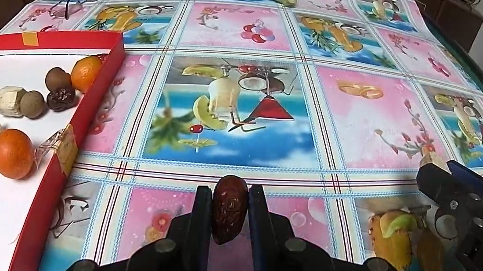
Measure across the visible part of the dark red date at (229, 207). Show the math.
Real size ≈ 3.1 cm
Edges: (228, 241), (231, 175)
Size in pixels = sqrt((231 - 228)^2 + (241 - 175)^2) = 66 px
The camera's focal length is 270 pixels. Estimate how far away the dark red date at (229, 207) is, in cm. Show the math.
Depth = focal length * real size / size in pixels = 270 * 3.1 / 66 = 12.7 cm
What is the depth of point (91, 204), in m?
0.146
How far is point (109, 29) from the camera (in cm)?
30.0
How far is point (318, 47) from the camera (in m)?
0.295
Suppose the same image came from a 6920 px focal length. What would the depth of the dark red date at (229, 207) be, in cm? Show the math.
Depth = focal length * real size / size in pixels = 6920 * 3.1 / 66 = 325.0 cm
